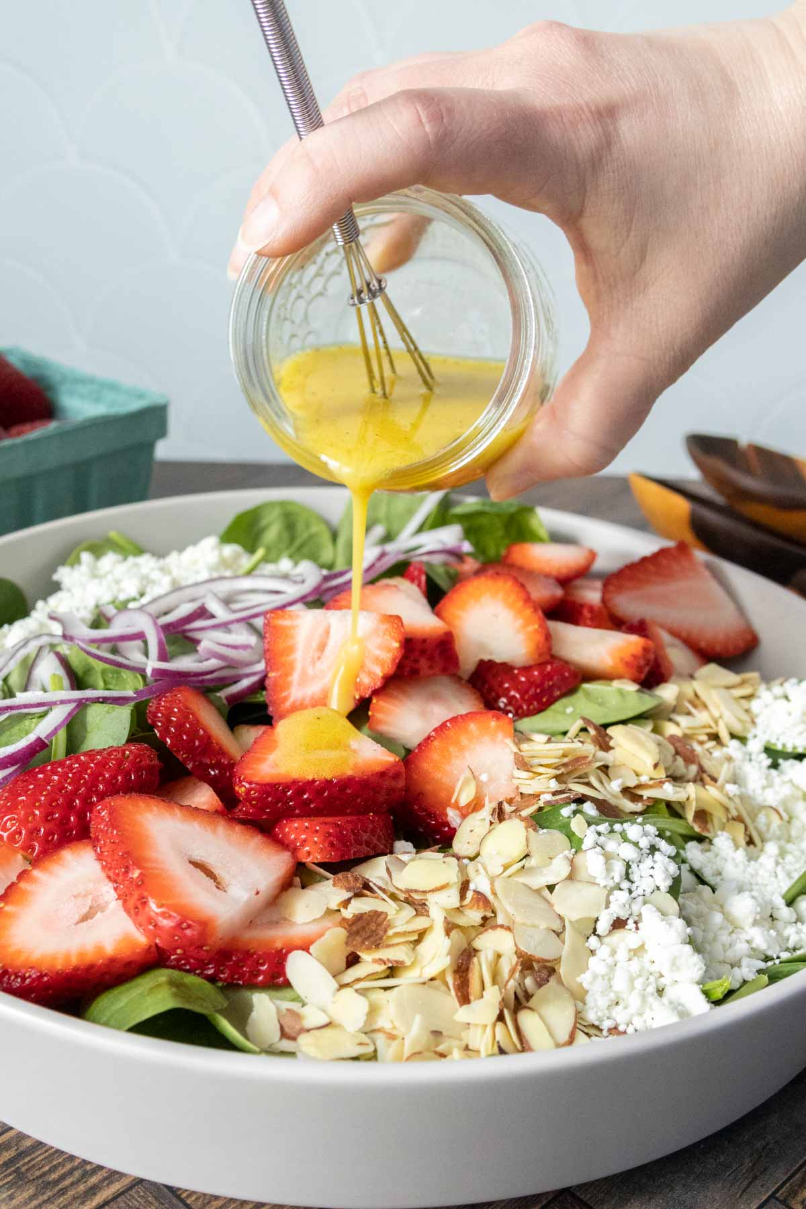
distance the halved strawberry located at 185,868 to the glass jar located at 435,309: 150 mm
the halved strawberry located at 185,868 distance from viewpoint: 342 mm
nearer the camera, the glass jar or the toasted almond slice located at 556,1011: The toasted almond slice
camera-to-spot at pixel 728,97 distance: 371 mm
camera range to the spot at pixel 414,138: 326 mm
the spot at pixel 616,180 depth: 362 mm
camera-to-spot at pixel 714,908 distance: 357 mm
